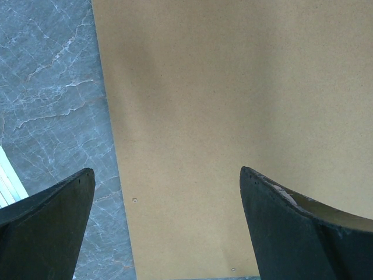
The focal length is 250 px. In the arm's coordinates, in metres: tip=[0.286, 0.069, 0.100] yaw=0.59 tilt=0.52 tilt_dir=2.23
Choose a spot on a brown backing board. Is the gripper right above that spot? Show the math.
Brown backing board: at (267, 87)
Spot straight below the gripper: (169, 127)
Offset right in the picture ≈ 0.085 m
Offset up in the picture ≈ 0.037 m
Picture right, in the arm's axes = (cos(yaw), sin(yaw)) = (cos(0.59), sin(0.59)) = (0.831, 0.556)
Picture up, in the arm's axes = (-sin(yaw), cos(yaw)) = (-0.556, 0.831)
Move = offset right · picture right + offset up · picture up = 0.085 · (0.831, 0.556) + 0.037 · (-0.556, 0.831) = (0.050, 0.078) m
New position = tip + move = (0.286, 0.069) + (0.050, 0.078) = (0.336, 0.147) m
Length of the move = √(0.050² + 0.078²) = 0.093 m
Lined up (within 0.02 m)? 0.093 ≥ 0.02, so no
